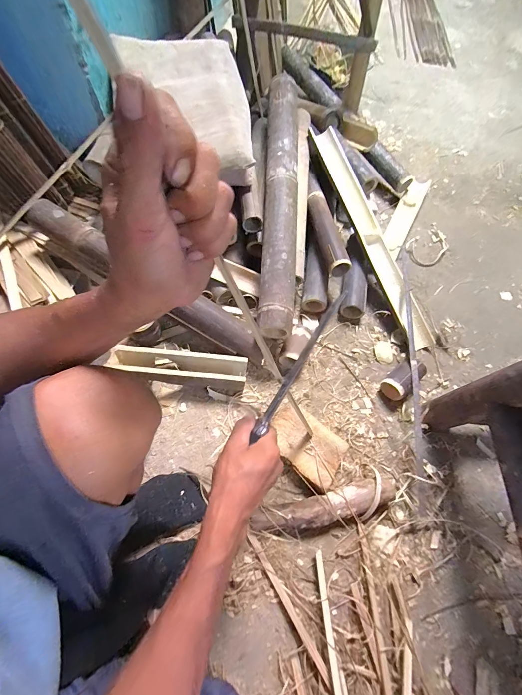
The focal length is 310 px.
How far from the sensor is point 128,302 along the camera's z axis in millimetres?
213

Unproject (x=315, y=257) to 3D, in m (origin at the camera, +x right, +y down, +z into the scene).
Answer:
(0.150, -0.249, 0.849)

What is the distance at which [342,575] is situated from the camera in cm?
58.8

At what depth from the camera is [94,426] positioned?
218 millimetres

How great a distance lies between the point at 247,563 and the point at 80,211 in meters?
0.949

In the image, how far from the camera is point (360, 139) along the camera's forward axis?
0.970 meters

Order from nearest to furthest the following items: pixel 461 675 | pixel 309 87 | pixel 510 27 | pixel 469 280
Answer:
pixel 461 675, pixel 469 280, pixel 309 87, pixel 510 27

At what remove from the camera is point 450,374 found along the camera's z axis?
2.573ft

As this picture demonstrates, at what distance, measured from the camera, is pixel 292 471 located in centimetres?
66.4

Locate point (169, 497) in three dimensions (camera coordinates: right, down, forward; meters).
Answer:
(-0.177, 0.292, 0.596)

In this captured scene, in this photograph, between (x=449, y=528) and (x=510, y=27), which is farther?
(x=510, y=27)

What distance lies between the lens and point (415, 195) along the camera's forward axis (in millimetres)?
1024

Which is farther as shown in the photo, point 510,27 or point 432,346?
point 510,27

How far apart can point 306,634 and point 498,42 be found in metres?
2.583

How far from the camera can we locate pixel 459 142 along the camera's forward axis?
1.193m

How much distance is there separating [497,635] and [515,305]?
78.3cm

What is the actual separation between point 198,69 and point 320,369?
0.762 meters

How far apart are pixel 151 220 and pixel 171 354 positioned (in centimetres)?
57.5

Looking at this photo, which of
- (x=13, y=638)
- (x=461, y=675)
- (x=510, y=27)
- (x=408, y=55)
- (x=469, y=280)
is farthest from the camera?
(x=510, y=27)

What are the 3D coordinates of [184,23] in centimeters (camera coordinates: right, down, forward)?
(-23.9, -102.0, 96.5)

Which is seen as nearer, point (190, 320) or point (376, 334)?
point (190, 320)

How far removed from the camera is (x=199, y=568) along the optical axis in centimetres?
30.1

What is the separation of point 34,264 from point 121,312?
2.395 feet
